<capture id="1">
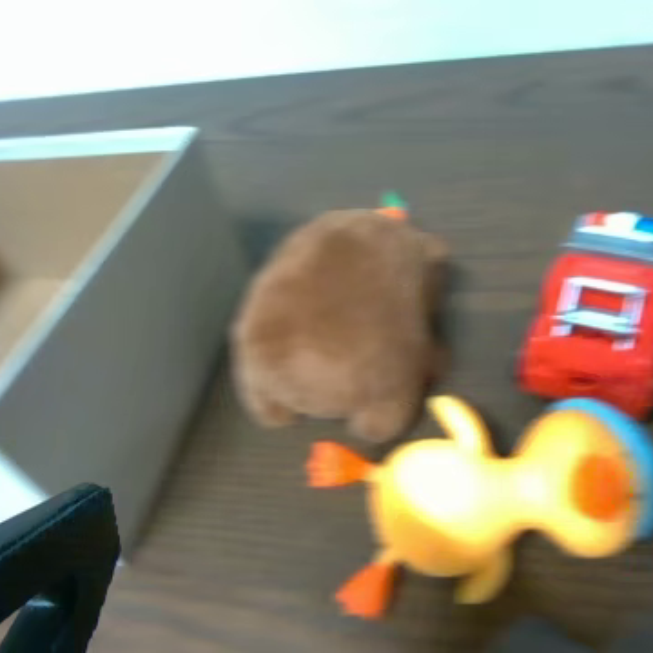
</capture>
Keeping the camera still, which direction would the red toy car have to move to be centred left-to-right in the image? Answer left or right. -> Left
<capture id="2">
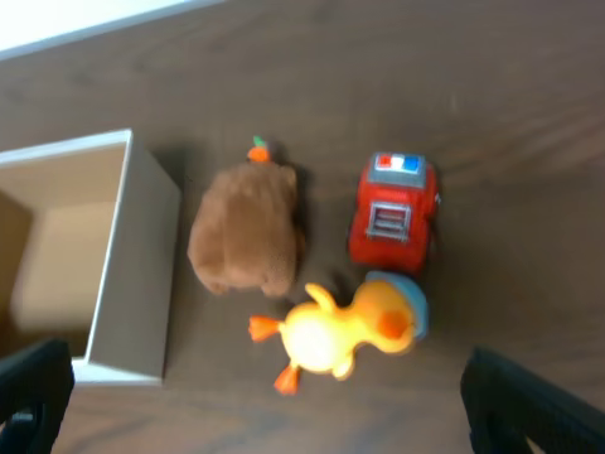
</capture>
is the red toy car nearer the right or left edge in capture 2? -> Right
